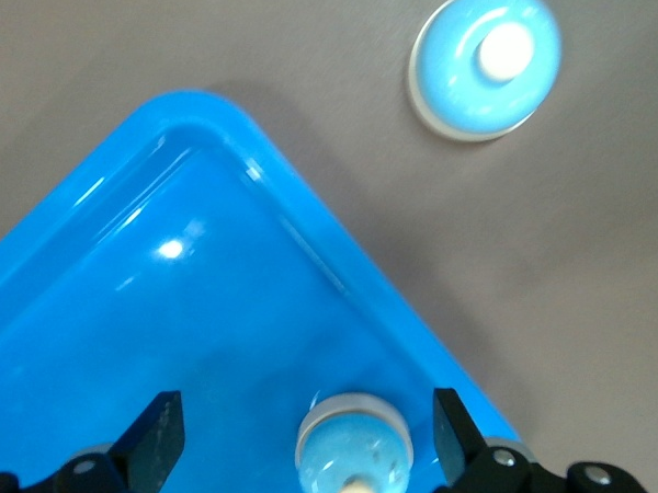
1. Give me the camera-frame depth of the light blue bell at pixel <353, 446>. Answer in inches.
8.2 in
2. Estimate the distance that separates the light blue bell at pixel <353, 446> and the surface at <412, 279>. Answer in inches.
3.5 in
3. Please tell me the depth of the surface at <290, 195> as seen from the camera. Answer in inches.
7.2 in
